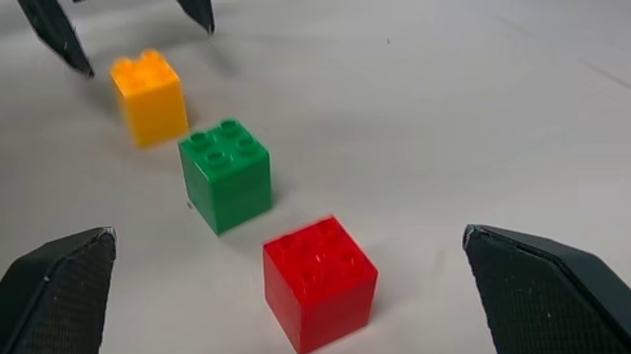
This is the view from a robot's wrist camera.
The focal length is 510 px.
> is the yellow-orange cube at 147,84 over 5.7 centimeters wide
A) No
B) Yes
A)
> Is it the yellow-orange cube at 147,84 or the red studded cube at 321,278 that's farther from the camera?
A) the yellow-orange cube
B) the red studded cube
A)
> Can you tell how far the green studded cube at 227,167 is from the camera?
A) 22.2 centimeters
B) 12.6 centimeters
A)
